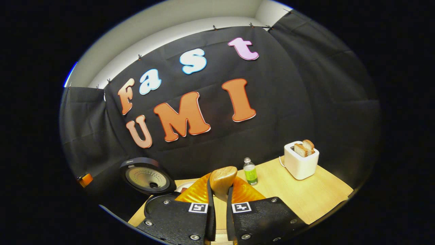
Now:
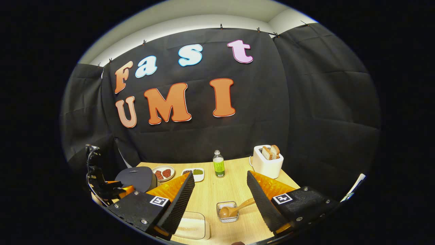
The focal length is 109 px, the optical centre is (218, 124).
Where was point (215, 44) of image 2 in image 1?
[215, 45]
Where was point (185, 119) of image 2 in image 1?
[204, 130]
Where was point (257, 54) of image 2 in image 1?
[261, 49]
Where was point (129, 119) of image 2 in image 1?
[143, 139]
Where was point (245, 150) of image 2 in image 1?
[273, 151]
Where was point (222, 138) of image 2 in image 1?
[247, 143]
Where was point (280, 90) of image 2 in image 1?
[294, 81]
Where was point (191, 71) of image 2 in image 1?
[199, 77]
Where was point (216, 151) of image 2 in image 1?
[246, 159]
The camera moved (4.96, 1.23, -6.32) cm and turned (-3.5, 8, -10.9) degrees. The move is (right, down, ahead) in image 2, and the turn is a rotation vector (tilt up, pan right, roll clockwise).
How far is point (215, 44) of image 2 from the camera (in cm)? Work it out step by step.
Same point in image 1: (215, 45)
Lens distortion: too large to triangulate
Depth ≈ 66.8 cm
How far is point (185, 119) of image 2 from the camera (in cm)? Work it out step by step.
Same point in image 1: (204, 130)
Lens distortion: small
With the camera's turn undone = (204, 130) rotated by (3.5, -8, 10.9) degrees = (188, 119)
Shift in x = 188 − 185 = 3 px, too small to triangulate
Depth ≈ 78.1 cm
